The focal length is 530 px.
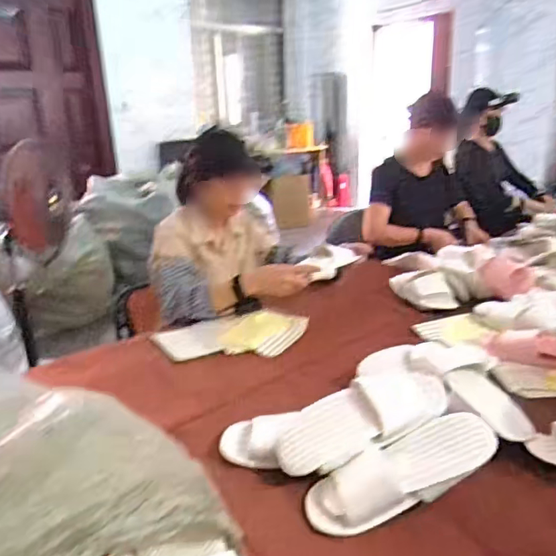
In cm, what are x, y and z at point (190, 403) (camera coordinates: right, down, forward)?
(-16.7, 23.9, 100.8)

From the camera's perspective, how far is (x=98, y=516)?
0.511 metres

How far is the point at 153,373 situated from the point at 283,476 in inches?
17.63

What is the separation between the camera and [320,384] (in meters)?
1.012

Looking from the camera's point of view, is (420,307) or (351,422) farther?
(420,307)

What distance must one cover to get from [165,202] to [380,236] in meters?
1.241

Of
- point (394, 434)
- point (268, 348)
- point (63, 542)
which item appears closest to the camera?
point (63, 542)

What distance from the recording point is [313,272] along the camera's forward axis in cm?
125.2

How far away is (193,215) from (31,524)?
1086 millimetres

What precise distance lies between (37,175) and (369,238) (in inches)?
51.79

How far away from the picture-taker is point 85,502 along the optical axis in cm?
51.4

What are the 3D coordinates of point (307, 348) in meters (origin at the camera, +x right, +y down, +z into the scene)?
(0.062, 0.149, 1.124)

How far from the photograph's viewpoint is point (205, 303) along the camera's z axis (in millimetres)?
1300

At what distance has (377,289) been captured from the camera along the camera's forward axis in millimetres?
1417

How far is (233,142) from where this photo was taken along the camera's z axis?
1415 millimetres

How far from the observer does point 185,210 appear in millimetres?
1483

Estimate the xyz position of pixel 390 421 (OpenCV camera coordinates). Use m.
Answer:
(0.163, 0.206, 0.761)

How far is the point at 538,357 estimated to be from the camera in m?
1.041

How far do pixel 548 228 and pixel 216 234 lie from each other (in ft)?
4.467

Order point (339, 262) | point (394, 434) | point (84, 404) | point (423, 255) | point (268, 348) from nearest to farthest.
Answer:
point (84, 404) → point (394, 434) → point (268, 348) → point (339, 262) → point (423, 255)

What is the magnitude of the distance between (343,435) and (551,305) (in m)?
0.661

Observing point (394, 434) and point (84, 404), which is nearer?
point (84, 404)

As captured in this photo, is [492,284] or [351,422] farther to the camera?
[492,284]
